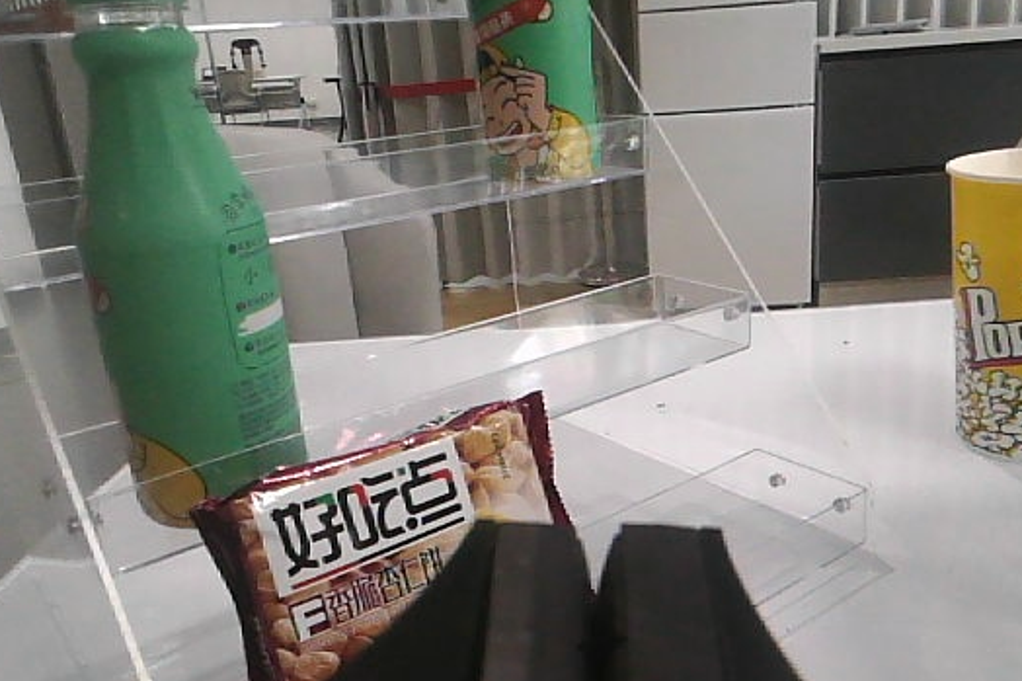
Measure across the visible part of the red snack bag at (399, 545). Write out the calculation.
Actual size ~ 13.1 cm
Endpoints: (234, 604), (554, 491)
Apparent size = sqrt((554 - 234)**2 + (604 - 491)**2) = 339 px
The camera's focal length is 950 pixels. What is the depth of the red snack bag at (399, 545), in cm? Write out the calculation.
Distance = focal length * actual size / apparent size = 950 * 13.1 / 339 = 36.7 cm
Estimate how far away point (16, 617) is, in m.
0.504
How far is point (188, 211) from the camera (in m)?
0.336
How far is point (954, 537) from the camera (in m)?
0.518
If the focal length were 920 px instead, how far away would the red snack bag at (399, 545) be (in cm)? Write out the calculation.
Distance = focal length * actual size / apparent size = 920 * 13.1 / 339 = 35.6 cm
